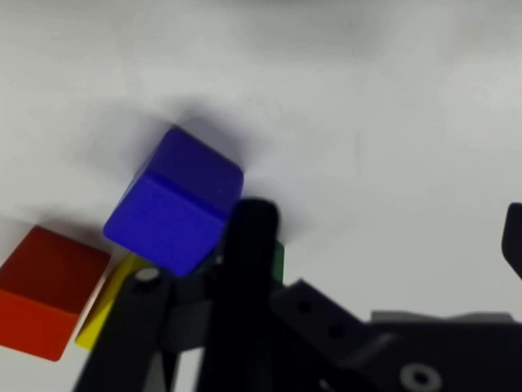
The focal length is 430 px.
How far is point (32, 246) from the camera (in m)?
0.264
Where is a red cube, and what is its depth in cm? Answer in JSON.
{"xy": [40, 294], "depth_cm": 24.4}
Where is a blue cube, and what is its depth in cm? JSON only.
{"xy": [172, 208], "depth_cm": 20.6}
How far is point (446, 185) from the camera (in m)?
0.264
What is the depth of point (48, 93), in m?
0.231
